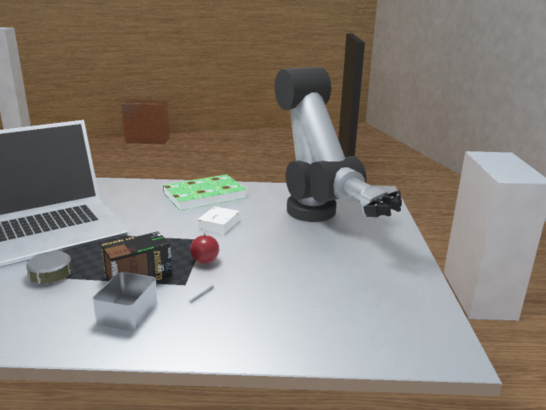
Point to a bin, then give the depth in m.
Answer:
(125, 294), 1.006 m

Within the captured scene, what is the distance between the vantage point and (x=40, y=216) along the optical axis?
1298 mm

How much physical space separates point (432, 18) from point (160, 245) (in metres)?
3.472

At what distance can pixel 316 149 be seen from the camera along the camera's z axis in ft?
4.160

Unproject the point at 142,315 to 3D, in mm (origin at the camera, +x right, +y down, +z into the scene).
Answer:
(-236, 200, 930)

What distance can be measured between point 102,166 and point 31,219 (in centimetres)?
251.9

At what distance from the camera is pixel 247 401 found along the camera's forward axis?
1.657 m

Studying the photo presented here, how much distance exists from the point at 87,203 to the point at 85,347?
0.598 meters

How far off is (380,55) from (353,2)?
0.528 m

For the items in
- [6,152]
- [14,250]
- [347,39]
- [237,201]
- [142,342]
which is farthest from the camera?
[347,39]

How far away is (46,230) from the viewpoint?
1227mm

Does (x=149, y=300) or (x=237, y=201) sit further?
(x=237, y=201)

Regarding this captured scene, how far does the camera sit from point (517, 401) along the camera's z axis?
5.536 feet

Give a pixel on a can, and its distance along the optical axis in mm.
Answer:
(49,267), 1027 mm

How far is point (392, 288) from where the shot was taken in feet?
3.455

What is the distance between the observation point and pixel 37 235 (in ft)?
3.950

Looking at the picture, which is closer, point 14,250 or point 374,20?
point 14,250

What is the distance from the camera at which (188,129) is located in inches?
179.52

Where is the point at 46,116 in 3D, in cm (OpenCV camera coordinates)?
(-184.5, -71.9, 417.7)
